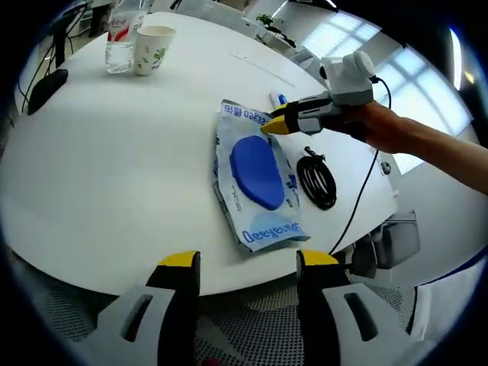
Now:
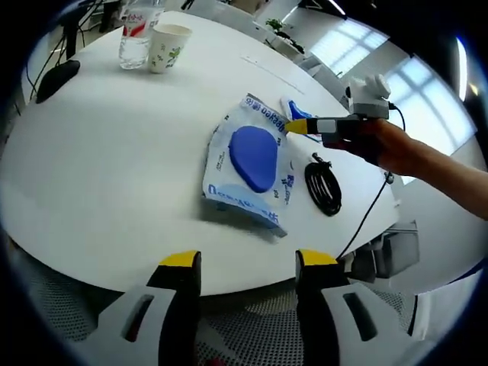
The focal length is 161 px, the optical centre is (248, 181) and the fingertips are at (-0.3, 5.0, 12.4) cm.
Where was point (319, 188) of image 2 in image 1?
[313, 182]
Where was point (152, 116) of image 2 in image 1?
[139, 119]
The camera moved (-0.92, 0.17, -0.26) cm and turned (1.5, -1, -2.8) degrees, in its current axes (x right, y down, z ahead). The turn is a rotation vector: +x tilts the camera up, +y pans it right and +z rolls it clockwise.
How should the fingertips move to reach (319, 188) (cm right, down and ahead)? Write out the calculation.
Same point in image 1: (313, 182)
Lens distortion: small
Without the rotation = (313, 182) rotated by (-1.5, 1, 2.8) degrees = (316, 190)
Disparity in x = 316 - 319 = -3 px, too small to triangulate
Depth by eye: about 27.1 cm
Right of the camera: about 12.8 cm
Down from the camera: about 1.3 cm
From the fingertips = (right, down, depth) - fingertips = (12.8, 1.3, 27.1) - (-0.3, 5.0, 12.4) = (13.1, -3.7, 14.7) cm
Between the fingers? no
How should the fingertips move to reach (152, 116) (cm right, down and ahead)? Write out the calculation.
Same point in image 1: (139, 119)
Lens distortion: too large to triangulate
Depth by eye: about 16.0 cm
Right of the camera: about -11.8 cm
Down from the camera: about -8.0 cm
From the fingertips = (right, down, depth) - fingertips = (-11.8, -8.0, 16.0) - (-0.3, 5.0, 12.4) = (-11.5, -13.0, 3.6) cm
Between the fingers? no
